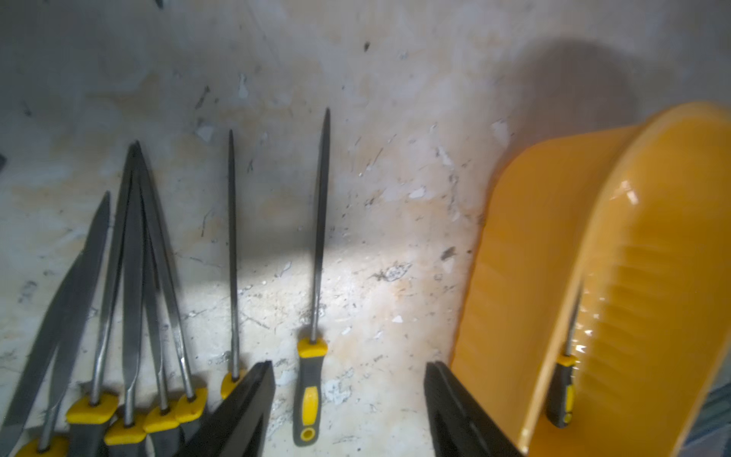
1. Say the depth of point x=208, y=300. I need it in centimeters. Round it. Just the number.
13
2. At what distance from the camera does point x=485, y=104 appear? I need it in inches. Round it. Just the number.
6
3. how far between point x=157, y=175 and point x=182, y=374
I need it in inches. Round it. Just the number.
4
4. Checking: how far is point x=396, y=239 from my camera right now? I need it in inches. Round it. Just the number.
6
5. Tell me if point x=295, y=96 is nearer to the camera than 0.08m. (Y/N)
N
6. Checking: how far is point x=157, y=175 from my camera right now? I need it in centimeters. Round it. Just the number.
11
